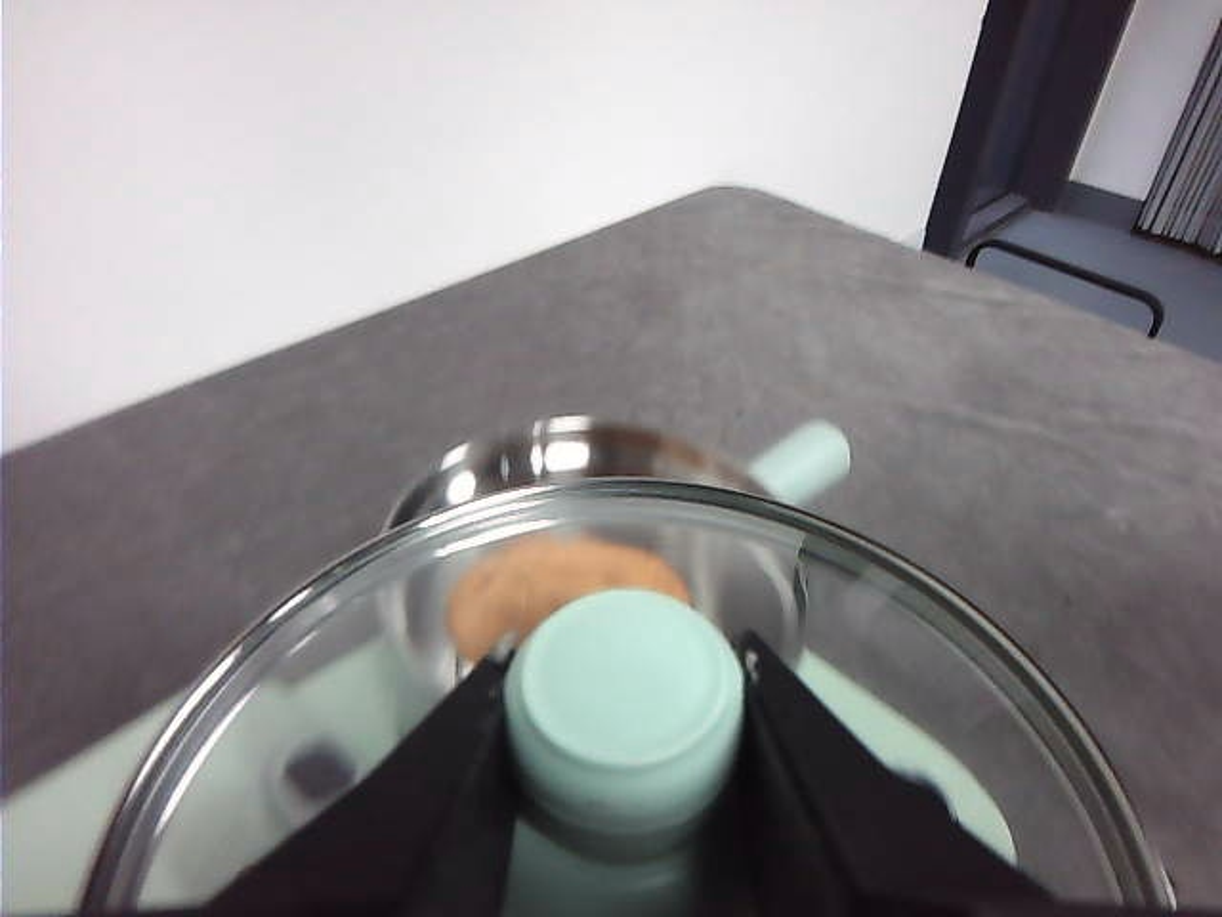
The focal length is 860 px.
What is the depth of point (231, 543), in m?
0.496
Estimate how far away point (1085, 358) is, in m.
0.740
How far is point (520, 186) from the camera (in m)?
0.772
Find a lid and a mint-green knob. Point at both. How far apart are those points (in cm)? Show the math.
Lid: at (346, 667), depth ≈ 16.8 cm
Mint-green knob: at (625, 682), depth ≈ 10.6 cm
Difference across the image ≈ 5.5 cm
Depth difference = 16.8 − 10.6 = 6.2 cm
Distance = √(difference across the image² + depth difference²) = √(5.5² + 6.2²) = 8.3 cm
